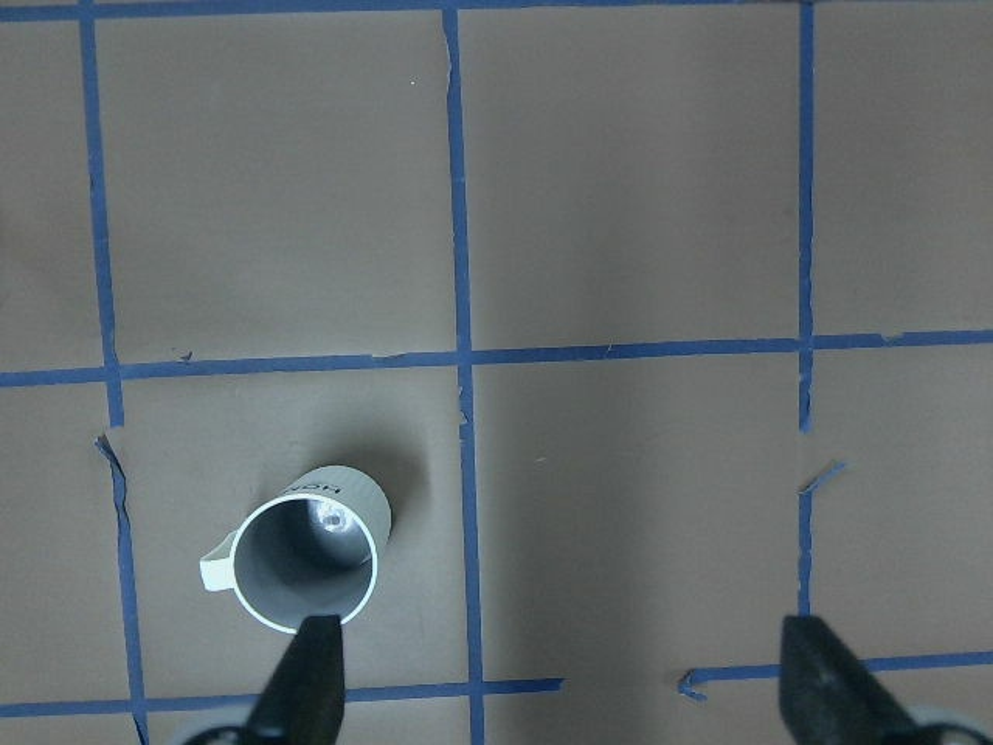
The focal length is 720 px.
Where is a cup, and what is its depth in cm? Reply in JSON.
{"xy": [301, 557], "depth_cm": 50.0}
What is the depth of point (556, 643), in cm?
51.6
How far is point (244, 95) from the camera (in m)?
0.478
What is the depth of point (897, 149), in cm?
49.8
